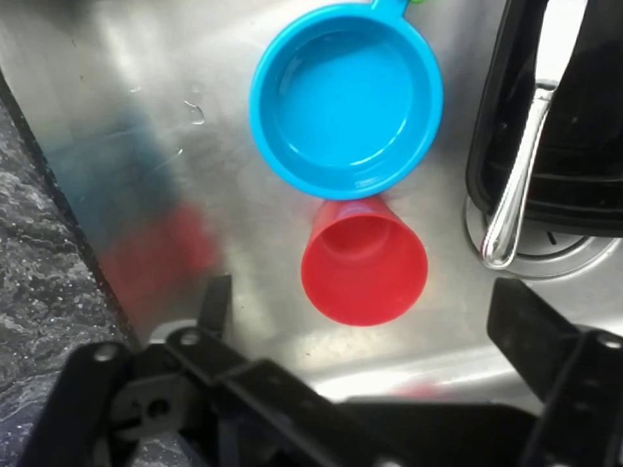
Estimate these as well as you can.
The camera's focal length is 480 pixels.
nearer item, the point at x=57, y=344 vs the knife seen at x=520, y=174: The point at x=57, y=344
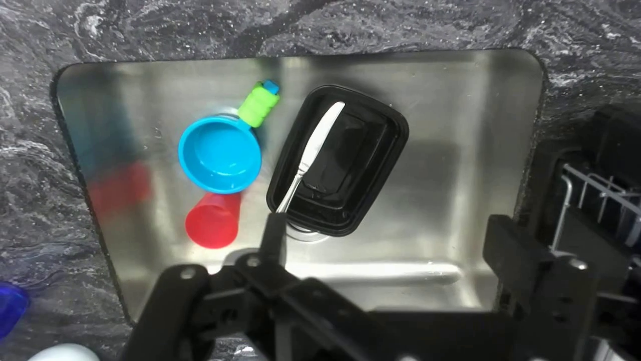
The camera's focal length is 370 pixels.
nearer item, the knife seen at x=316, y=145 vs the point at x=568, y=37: The point at x=568, y=37
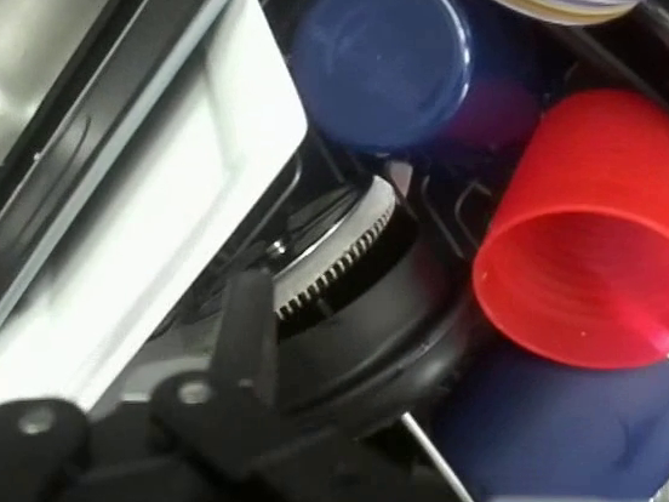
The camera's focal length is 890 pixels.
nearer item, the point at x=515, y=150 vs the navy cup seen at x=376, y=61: The navy cup seen at x=376, y=61
